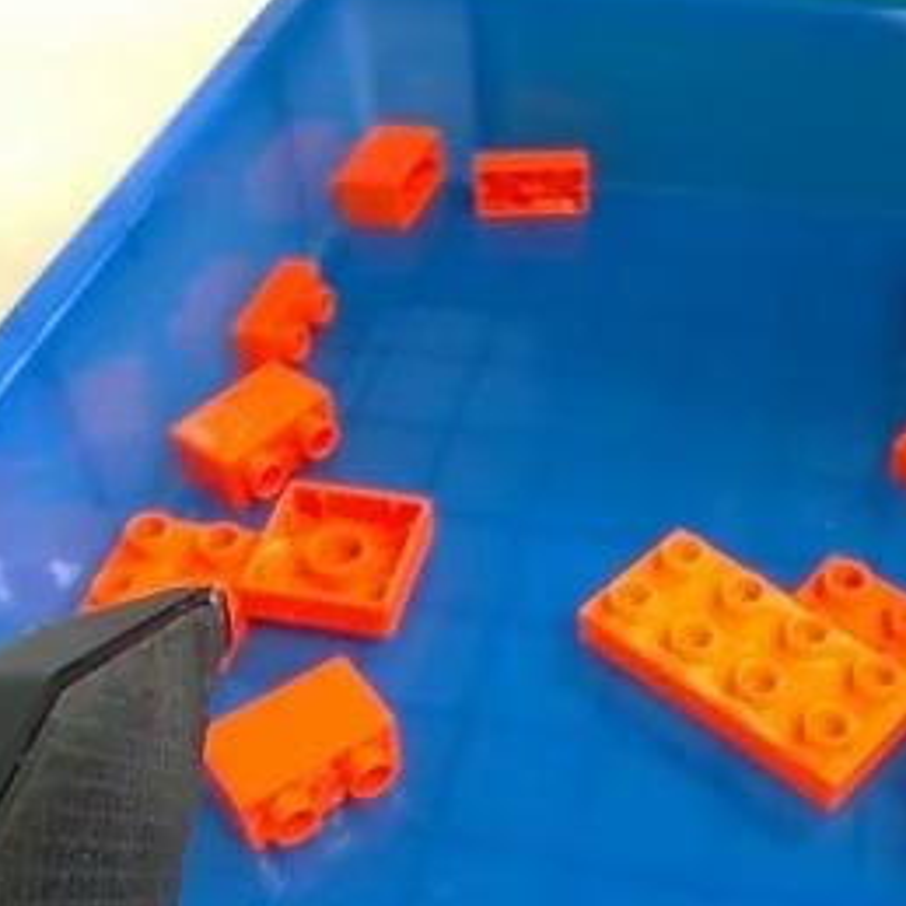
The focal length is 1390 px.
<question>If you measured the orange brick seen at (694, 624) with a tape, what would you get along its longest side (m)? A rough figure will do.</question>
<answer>0.06 m</answer>
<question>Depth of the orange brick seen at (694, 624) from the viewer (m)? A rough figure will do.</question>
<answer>0.26 m</answer>
